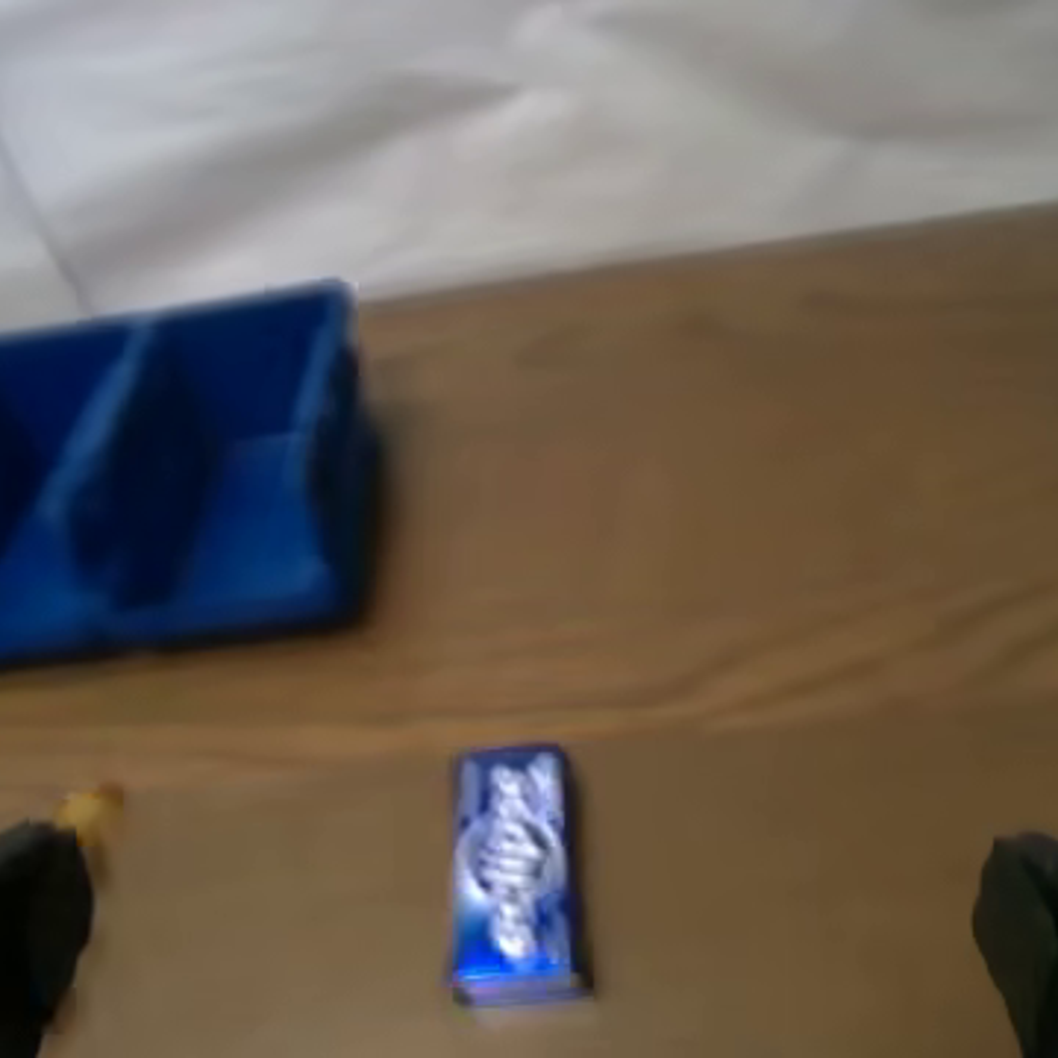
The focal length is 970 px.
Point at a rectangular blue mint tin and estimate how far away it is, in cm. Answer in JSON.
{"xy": [518, 900], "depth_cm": 28.7}
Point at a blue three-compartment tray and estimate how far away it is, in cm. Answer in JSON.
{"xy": [86, 486], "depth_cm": 37.6}
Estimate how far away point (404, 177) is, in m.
0.550
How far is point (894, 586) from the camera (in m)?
0.382
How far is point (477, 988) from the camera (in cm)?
27.7
